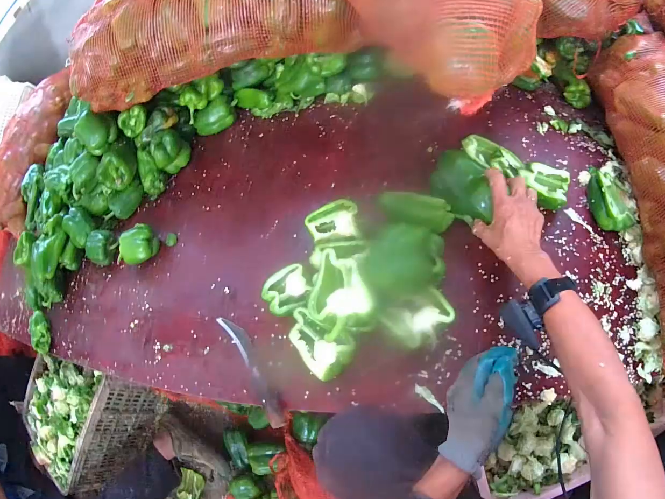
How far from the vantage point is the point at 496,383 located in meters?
0.297

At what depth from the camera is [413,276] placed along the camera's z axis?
0.423 metres

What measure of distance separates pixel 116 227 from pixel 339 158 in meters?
0.570

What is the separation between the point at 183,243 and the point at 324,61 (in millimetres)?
456

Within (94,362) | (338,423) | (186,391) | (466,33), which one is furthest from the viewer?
(94,362)

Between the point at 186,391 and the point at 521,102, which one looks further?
the point at 521,102

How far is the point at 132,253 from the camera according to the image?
0.580m

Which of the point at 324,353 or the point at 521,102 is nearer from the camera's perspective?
the point at 324,353

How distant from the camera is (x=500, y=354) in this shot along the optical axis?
32.8 cm

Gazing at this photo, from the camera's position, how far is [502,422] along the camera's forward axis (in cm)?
27.0

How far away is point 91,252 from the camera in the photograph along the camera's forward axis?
0.631 metres

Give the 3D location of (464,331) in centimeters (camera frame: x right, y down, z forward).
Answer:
(18.7, 11.9, 43.8)

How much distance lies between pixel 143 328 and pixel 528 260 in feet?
2.169

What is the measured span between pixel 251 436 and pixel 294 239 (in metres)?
0.524

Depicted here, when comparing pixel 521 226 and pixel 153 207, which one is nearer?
pixel 521 226

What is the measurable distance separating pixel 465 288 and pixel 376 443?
0.263 m

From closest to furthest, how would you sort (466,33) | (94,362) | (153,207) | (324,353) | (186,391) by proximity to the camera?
(466,33) → (324,353) → (186,391) → (94,362) → (153,207)

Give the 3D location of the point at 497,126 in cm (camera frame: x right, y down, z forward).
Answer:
(32.1, -25.3, 57.2)

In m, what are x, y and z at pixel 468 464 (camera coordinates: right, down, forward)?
(0.131, 0.223, 0.268)

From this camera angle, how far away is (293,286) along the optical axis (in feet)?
1.652

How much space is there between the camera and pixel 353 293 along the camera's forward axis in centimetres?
42.1

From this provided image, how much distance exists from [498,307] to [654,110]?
0.437 metres

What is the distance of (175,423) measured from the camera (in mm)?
787
